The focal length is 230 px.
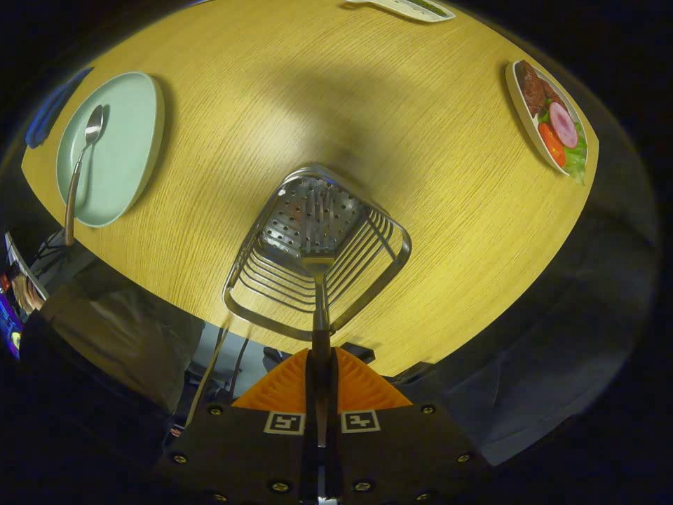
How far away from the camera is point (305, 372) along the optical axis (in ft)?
0.343

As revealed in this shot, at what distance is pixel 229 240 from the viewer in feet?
0.677

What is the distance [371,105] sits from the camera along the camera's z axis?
0.504ft

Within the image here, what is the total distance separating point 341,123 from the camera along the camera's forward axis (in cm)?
16.2

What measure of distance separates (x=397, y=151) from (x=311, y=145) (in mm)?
73

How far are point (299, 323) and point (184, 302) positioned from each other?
0.153 meters

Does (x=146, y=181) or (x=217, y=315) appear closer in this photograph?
(x=146, y=181)

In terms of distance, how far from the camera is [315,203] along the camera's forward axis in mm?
185

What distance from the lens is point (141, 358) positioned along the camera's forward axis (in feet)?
0.671

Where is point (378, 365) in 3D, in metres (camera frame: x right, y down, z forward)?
(0.074, 0.217, 0.342)

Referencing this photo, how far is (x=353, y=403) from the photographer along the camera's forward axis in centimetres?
7.6

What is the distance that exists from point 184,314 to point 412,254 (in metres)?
0.407

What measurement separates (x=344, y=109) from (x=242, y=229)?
6.03 inches

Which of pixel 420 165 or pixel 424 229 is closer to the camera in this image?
pixel 420 165

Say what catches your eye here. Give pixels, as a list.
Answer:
- pale green plate [132,141]
- shiny wire cutlery holder [388,245]
- silver metal fork [318,280]
- silver spoon [80,158]

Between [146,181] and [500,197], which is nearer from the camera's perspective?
[146,181]

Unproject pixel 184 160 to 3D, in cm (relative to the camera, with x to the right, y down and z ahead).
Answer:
(-13.7, -9.9, 16.1)

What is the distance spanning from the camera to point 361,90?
145mm
